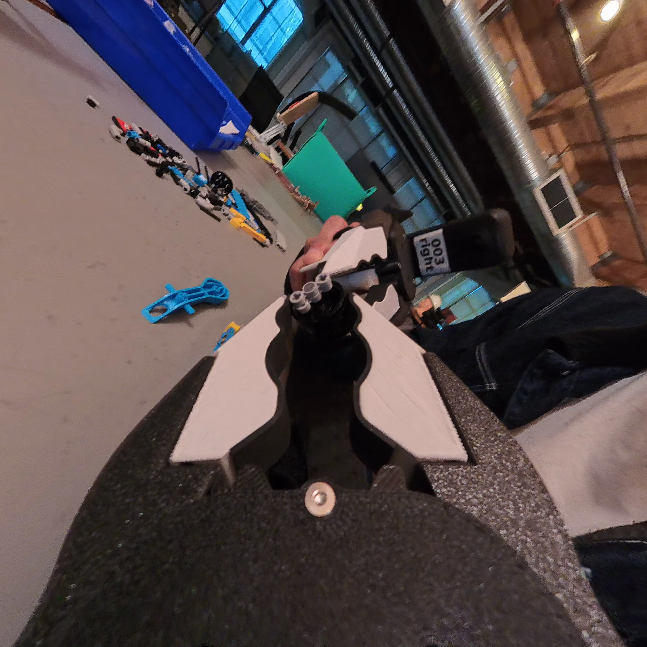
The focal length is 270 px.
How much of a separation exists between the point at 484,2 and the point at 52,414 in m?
4.81

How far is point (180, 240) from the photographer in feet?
0.91

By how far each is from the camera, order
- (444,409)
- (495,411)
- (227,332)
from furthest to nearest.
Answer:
(495,411), (227,332), (444,409)

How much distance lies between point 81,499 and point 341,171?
4.934 ft

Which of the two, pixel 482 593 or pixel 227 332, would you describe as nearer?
pixel 482 593

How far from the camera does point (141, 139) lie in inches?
12.95

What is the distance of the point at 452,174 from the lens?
481.4cm

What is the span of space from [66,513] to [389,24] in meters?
6.03

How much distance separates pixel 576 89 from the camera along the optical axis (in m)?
2.88

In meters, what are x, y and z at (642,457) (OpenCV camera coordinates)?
(0.267, 0.112, 0.228)

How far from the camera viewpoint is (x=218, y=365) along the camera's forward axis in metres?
0.09

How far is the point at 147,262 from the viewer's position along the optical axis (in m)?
0.22

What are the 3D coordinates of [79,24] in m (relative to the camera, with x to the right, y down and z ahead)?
(-0.349, -0.427, 0.387)

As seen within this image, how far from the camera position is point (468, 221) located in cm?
22.2

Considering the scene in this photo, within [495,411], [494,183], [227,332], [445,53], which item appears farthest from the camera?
[494,183]

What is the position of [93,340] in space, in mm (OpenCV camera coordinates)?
(-126, 9, 149)

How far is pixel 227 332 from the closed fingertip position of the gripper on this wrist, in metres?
0.11

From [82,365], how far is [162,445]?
0.364 feet

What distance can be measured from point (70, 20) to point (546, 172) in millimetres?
4241

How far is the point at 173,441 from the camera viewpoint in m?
0.07

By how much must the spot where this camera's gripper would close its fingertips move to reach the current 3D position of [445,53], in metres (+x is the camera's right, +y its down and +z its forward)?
(1.302, -2.869, 2.749)

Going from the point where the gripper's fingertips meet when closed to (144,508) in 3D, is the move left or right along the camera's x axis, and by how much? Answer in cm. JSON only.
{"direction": "left", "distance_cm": 3.5}

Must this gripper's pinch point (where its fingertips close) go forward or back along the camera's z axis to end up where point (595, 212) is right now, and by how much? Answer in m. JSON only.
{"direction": "forward", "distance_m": 3.322}

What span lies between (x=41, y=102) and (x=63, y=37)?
0.730ft

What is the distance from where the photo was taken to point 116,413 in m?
0.14

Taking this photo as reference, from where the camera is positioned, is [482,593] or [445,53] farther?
[445,53]

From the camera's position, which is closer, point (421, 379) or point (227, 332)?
point (421, 379)
